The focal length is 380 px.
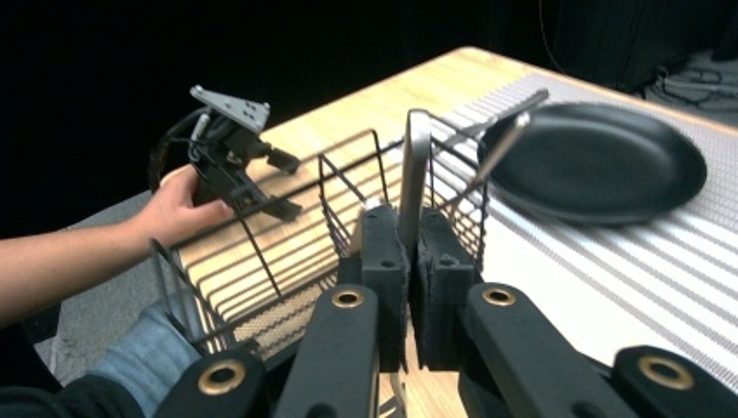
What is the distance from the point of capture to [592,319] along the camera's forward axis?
293 mm

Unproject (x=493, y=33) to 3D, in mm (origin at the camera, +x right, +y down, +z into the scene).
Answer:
(504, -704, 1517)

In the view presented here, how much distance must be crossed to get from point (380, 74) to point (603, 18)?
86.8 cm

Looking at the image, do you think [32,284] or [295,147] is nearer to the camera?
[32,284]

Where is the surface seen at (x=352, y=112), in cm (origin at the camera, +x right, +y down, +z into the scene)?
(-2.5, -15.4, 60.7)

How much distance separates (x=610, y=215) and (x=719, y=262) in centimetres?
8.6

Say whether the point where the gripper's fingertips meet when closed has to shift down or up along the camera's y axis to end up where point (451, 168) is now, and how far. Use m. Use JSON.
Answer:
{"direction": "up", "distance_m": 0.056}

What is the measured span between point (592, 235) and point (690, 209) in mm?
98

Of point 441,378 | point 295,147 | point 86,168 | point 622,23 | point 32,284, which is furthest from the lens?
point 622,23

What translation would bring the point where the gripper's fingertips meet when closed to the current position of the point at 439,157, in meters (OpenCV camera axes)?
(0.081, -0.071, 0.367)

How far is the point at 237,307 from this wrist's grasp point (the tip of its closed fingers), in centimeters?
29.3

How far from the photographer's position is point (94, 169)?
1.222m

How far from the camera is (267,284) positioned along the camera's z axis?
1.225ft

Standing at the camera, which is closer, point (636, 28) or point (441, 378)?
point (441, 378)

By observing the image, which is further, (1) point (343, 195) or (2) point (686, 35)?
(2) point (686, 35)

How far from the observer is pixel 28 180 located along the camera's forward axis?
1138mm

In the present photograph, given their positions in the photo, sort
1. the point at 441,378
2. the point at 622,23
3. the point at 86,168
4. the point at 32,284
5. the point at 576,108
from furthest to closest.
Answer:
1. the point at 622,23
2. the point at 86,168
3. the point at 576,108
4. the point at 32,284
5. the point at 441,378

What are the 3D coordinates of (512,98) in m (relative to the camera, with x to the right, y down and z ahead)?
(0.213, -0.163, 0.557)

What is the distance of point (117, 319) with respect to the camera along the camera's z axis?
47.64 inches

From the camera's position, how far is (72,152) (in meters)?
1.160

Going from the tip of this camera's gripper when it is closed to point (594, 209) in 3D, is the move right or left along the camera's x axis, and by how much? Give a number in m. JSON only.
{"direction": "right", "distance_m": 0.207}

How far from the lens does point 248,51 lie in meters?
1.273

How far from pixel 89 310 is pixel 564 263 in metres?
1.472

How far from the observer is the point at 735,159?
393 mm

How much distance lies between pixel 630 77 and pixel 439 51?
2.520 feet

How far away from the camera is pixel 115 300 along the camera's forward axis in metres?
1.277

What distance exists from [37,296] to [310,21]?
3.988 feet
